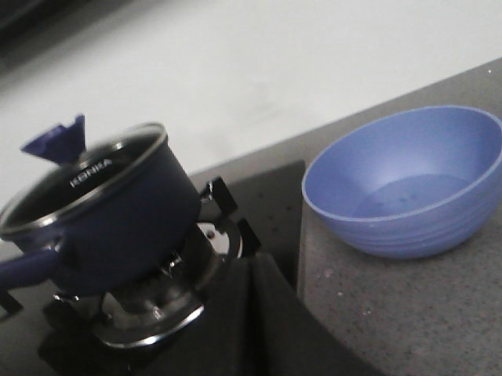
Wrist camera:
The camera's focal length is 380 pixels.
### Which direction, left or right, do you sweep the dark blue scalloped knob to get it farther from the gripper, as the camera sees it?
left

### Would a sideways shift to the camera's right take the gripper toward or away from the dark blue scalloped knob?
away from

